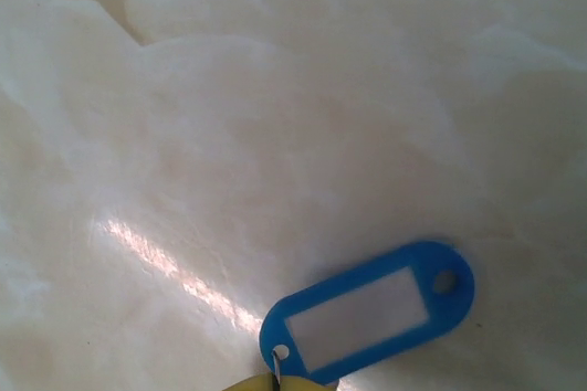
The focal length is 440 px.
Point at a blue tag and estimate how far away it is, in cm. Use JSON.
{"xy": [401, 299], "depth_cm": 9.8}
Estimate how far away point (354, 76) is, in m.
0.09
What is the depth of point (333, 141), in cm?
9.7
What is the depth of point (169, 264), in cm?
11.4
